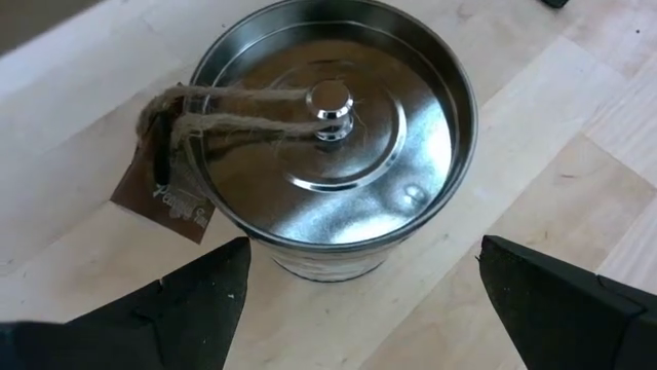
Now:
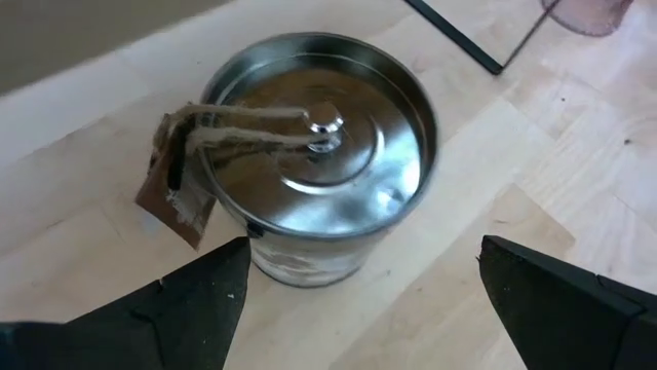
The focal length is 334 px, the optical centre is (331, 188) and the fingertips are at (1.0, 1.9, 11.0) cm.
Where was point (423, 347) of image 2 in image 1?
[487, 312]
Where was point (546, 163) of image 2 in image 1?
[619, 107]
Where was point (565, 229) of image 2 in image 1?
[643, 179]
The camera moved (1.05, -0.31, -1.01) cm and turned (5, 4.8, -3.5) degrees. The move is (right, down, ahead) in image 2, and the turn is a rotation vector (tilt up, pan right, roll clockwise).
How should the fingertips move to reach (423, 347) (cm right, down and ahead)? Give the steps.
In image 1: (487, 312)
Lens distortion: small
With the camera's turn undone = (487, 312) rotated by (-5, -4.8, 3.5) degrees = (451, 350)
Shift in x = 451 - 423 = 28 px
Pixels from centre = 451 - 331 = 120 px
Depth = (focal length × move right - pixels from centre × move ahead) / shift = (334 × 1.05 - 120 × (-1.01)) / 28 = (350.7 - (-121.2)) / 28 = 471.9 / 28 = 16.9 cm
Right of the camera = (x - centre x) × depth / focal length = (423 - 331) × 16.9 / 334 = 4.7 cm
Down from the camera = (y - centre y) × depth / focal length = (347 - 188) × 16.9 / 334 = 8.0 cm
Offset = (right, down, depth) - fingertips = (4.7, 8.0, 16.9) - (1.0, 1.9, 11.0) = (3.7, 6.1, 5.9) cm
Between the fingers? no
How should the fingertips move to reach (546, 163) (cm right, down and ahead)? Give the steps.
In image 1: (619, 107)
Lens distortion: small
With the camera's turn undone = (619, 107) rotated by (-5, -4.8, 3.5) degrees = (573, 157)
Shift in x = 573 - 546 = 27 px
Pixels from centre = 573 - 331 = 242 px
Depth = (focal length × move right - pixels from centre × move ahead) / shift = (334 × 1.05 - 242 × (-1.01)) / 27 = (350.7 - (-244.42)) / 27 = 595.12 / 27 = 22.0 cm
Right of the camera ≈ 14.4 cm
Down from the camera ≈ -1.7 cm
Offset = (right, down, depth) - fingertips = (14.4, -1.7, 22.0) - (1.0, 1.9, 11.0) = (13.4, -3.6, 11.0) cm
Between the fingers? no
